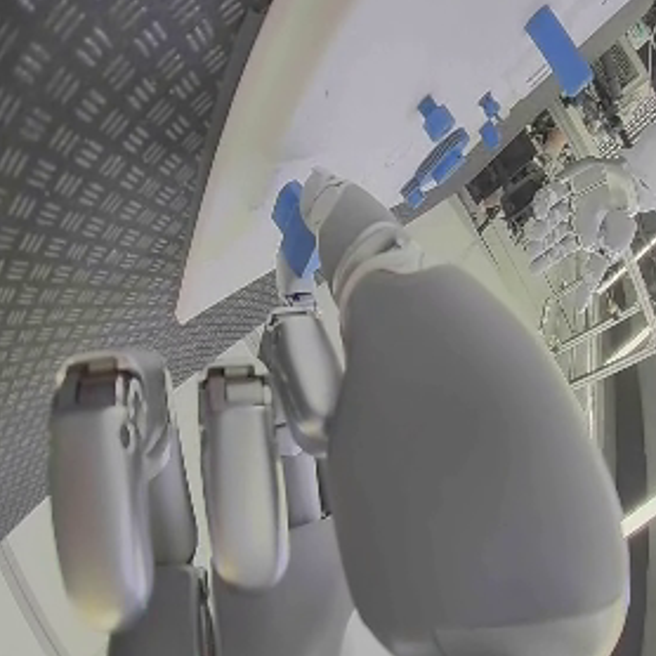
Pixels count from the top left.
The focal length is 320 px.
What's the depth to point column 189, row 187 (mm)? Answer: 97 millimetres.
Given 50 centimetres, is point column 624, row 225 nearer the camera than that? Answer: Yes.
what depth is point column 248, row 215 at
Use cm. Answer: 12.8 centimetres.
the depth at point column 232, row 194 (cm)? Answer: 10.7 centimetres.
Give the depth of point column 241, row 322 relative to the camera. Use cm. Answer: 26.9 centimetres.
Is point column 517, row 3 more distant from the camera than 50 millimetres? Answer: Yes.
